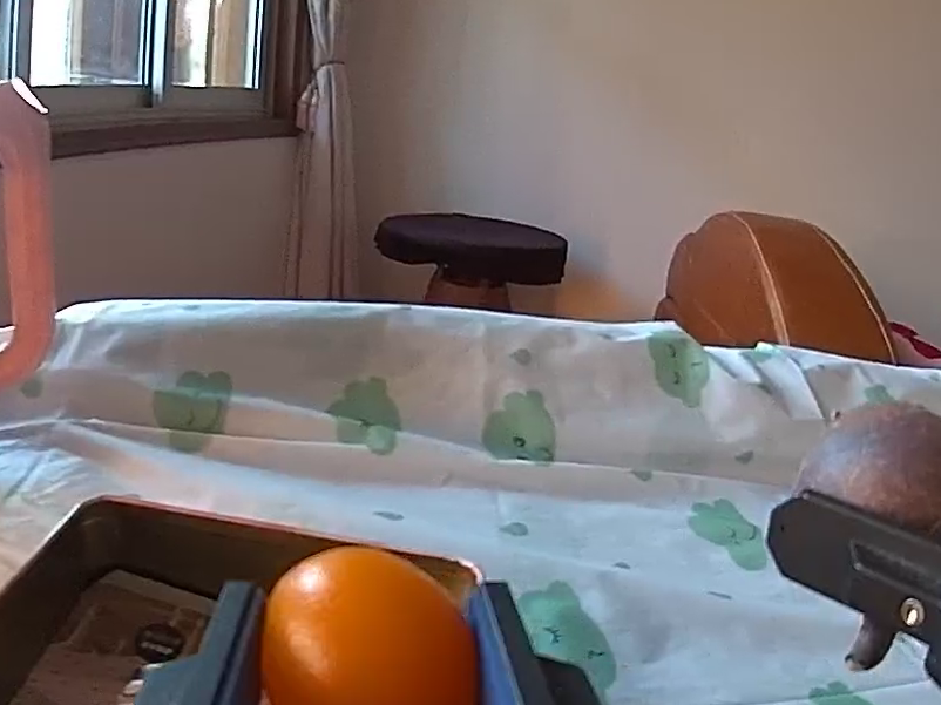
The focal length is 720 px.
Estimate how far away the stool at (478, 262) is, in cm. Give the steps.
Physical size ≈ 55.3 cm
Edges: (379, 252), (564, 271)
Size in pixels = √((564 - 379)² + (271 - 252)²) = 186 px
Depth = focal length × physical size / size in pixels = 720 × 55.3 / 186 = 214.1 cm
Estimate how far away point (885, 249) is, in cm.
201.1
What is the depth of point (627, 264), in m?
2.373
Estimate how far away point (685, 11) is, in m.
1.978
